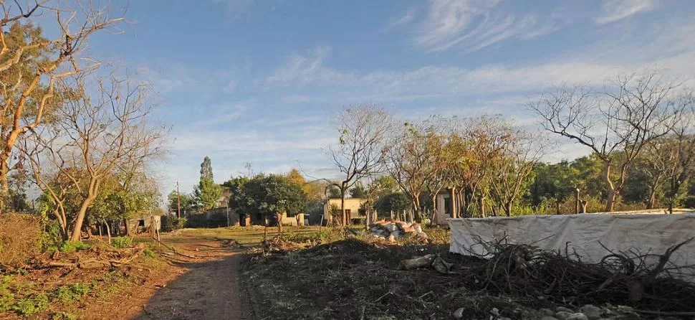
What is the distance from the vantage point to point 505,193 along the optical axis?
82.7 ft

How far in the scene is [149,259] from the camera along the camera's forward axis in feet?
46.4

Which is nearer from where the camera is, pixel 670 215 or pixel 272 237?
pixel 670 215

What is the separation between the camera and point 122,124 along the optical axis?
663 inches

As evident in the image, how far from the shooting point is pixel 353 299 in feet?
24.2

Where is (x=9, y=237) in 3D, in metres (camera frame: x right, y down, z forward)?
(-7.91, 1.80, 10.16)

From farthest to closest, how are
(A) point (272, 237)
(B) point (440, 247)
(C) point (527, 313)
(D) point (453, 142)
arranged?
(D) point (453, 142) → (A) point (272, 237) → (B) point (440, 247) → (C) point (527, 313)

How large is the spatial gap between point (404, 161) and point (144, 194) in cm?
1495

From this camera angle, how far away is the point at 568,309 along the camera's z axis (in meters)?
5.97

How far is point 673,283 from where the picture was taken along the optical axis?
6145 mm

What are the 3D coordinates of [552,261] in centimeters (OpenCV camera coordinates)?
(350, 173, 741)

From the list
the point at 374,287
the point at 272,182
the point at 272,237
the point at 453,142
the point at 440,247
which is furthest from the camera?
the point at 272,182

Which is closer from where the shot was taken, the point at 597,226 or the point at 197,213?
the point at 597,226

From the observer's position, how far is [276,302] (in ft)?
26.5

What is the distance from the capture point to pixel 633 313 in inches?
214

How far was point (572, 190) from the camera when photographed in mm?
35688

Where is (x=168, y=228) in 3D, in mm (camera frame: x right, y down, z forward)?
(-15888, 6057, 38438)

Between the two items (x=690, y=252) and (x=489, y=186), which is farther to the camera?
(x=489, y=186)

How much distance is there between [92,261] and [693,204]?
127ft

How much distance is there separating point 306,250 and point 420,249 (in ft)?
13.0

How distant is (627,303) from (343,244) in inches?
383

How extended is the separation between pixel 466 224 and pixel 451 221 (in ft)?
2.23

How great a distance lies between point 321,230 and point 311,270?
10.2 m
